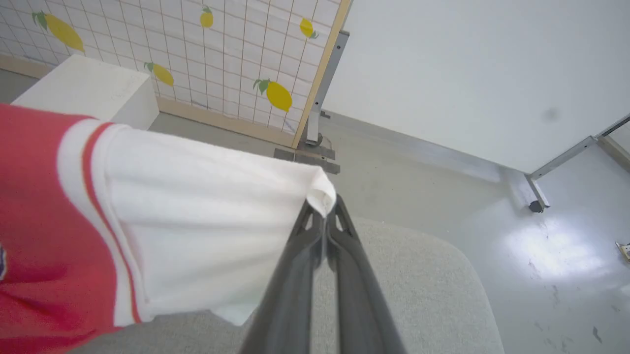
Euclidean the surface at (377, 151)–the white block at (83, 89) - 98.5 centimetres
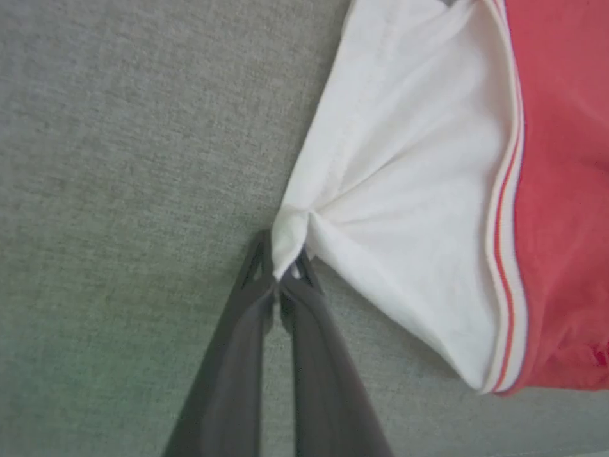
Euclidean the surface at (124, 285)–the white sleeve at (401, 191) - 10.4 centimetres
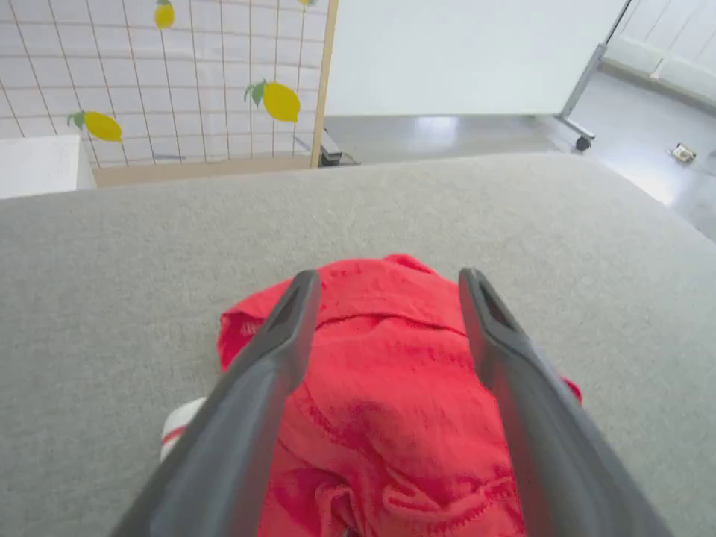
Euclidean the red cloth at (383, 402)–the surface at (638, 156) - 202.0 centimetres
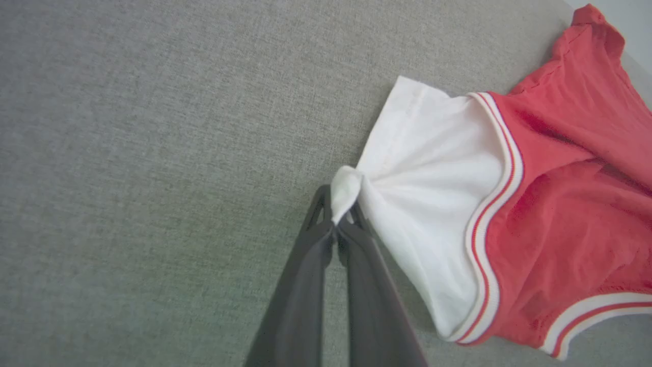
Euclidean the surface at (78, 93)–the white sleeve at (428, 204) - 18.0 centimetres
